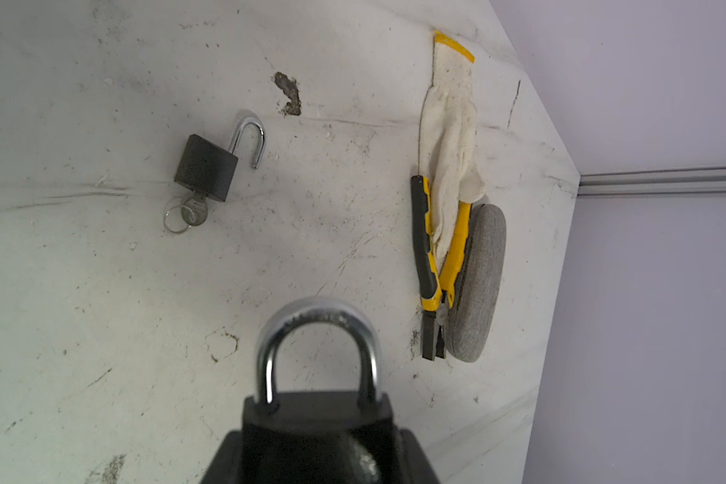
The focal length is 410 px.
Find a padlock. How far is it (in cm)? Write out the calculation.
Location: (316, 437)
Endpoints: (243, 421), (392, 421)
Size in pixels = 392 - 243 = 149 px
True size: about 3.1 cm
Depth = focal length * true size / size in pixels = 410 * 3.1 / 149 = 8.5 cm
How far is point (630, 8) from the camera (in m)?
0.46
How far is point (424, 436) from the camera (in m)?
0.43
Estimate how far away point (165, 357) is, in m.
0.24
